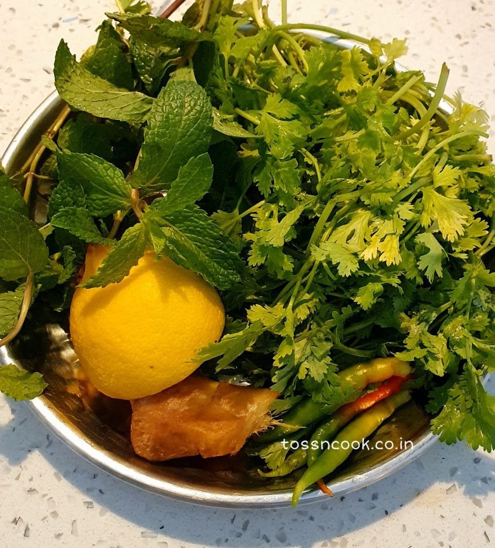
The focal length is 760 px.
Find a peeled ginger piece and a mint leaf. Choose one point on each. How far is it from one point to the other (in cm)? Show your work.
Peeled ginger piece: at (199, 419), depth ~ 32.2 cm
Mint leaf: at (173, 134), depth ~ 28.8 cm
Gap across the image ~ 11.5 cm
Depth gap = 32.2 - 28.8 = 3.4 cm
Total distance = sqrt(gap across the image**2 + depth gap**2) = sqrt(11.5**2 + 3.4**2) = 12.0 cm
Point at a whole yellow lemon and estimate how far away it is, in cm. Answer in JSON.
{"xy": [142, 326], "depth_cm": 29.5}
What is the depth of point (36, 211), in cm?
34.5
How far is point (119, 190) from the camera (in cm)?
29.3
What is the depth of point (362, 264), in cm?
30.4
